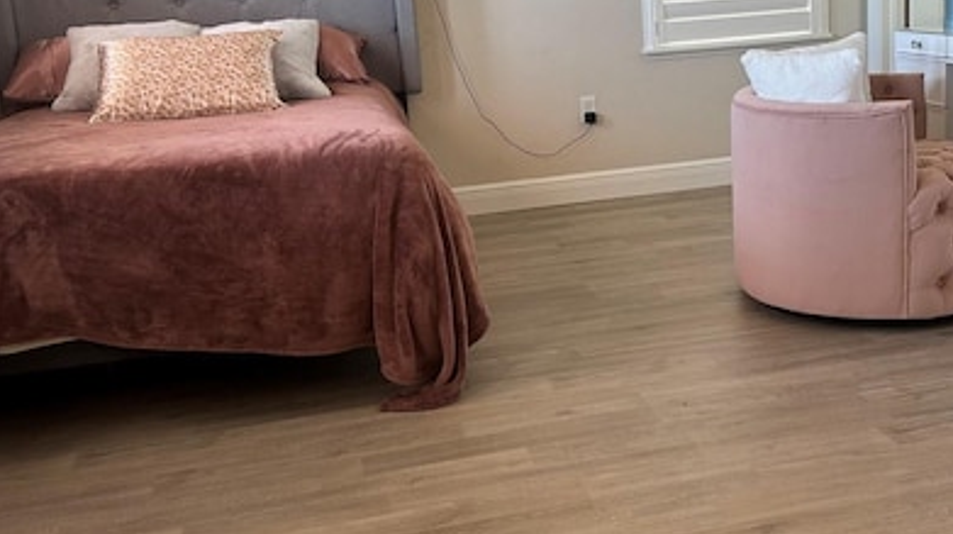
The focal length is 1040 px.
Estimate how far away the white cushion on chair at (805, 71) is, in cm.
303.9
